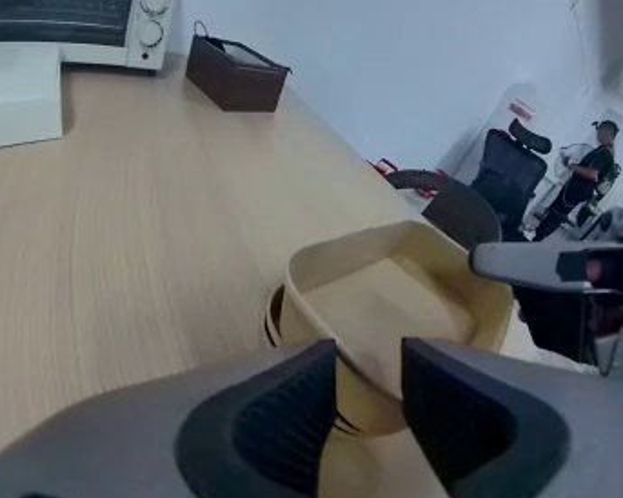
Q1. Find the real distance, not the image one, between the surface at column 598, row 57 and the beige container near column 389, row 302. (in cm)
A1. about 447.1 centimetres

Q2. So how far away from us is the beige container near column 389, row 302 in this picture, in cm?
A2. about 18.2 centimetres

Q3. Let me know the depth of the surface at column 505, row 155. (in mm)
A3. about 1476 millimetres

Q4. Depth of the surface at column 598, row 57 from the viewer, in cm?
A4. about 171.7 centimetres

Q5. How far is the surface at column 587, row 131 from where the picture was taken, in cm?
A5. about 274.8 centimetres

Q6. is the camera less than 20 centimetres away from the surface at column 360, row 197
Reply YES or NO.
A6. NO

